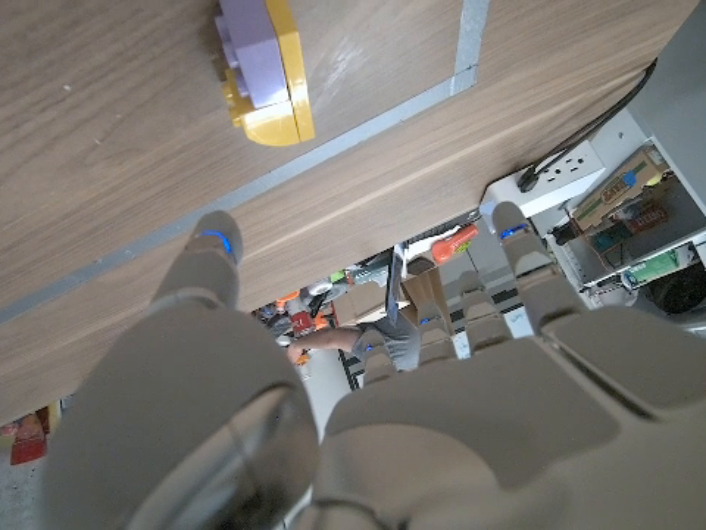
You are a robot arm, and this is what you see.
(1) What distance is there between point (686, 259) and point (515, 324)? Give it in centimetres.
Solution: 76.7
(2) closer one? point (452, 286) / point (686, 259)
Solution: point (686, 259)
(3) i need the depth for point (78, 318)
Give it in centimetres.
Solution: 35.0
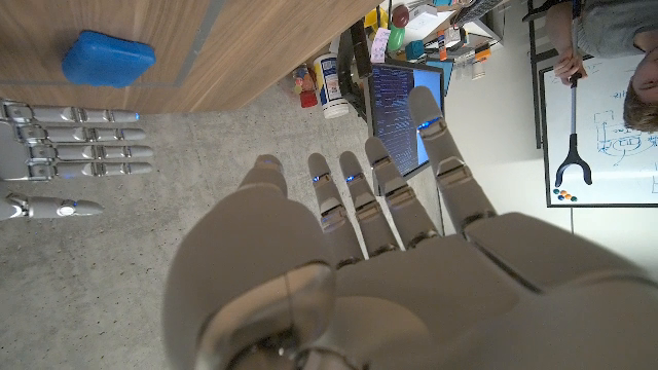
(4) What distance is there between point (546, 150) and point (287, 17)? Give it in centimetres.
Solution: 176.6
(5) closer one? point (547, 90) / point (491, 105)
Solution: point (547, 90)
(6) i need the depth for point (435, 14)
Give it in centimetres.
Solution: 74.7
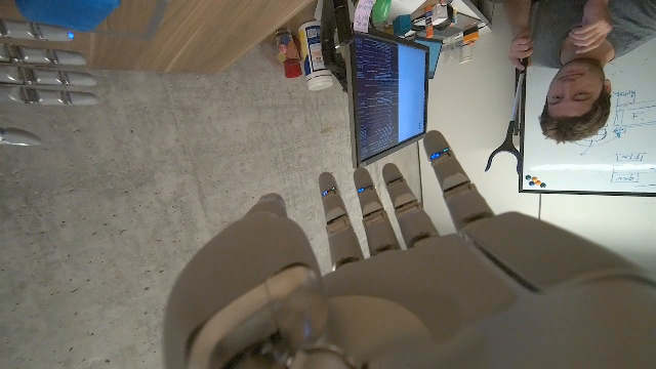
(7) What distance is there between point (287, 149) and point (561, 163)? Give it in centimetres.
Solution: 166.2
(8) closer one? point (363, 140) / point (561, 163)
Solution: point (363, 140)
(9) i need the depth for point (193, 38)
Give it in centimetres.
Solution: 54.6
